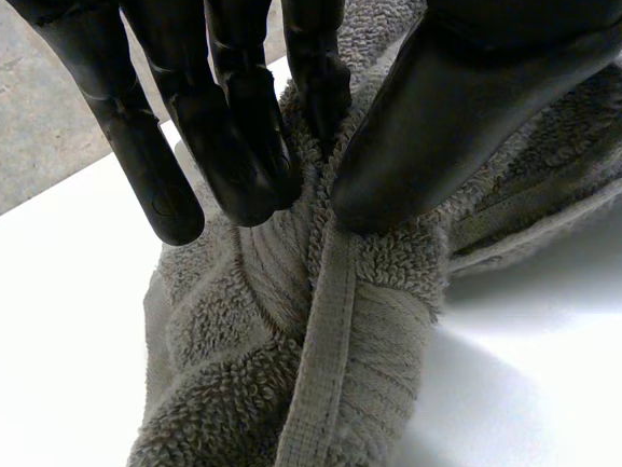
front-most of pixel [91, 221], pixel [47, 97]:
Pixel [91, 221]
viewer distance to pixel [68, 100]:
53 centimetres
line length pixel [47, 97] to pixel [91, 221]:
20 centimetres
